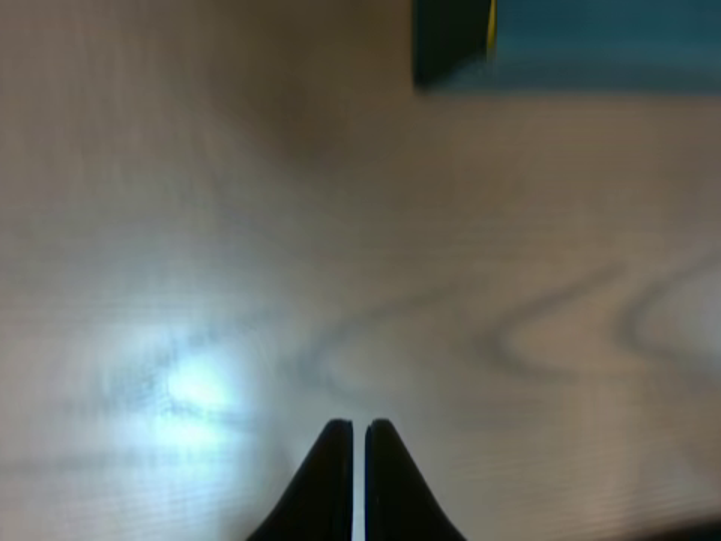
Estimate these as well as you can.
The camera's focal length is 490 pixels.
The spot at pixel (266,126) lies at roughly 25 cm from the camera.
The camera sees the spot at pixel (149,349) at a depth of 26 cm.
Of the spot at pixel (123,102) and the spot at pixel (688,236), the more distant from the viewpoint is the spot at pixel (688,236).
The spot at pixel (3,438) is at a depth of 25 cm.
The camera is separated from the spot at pixel (229,250) by 26 cm.
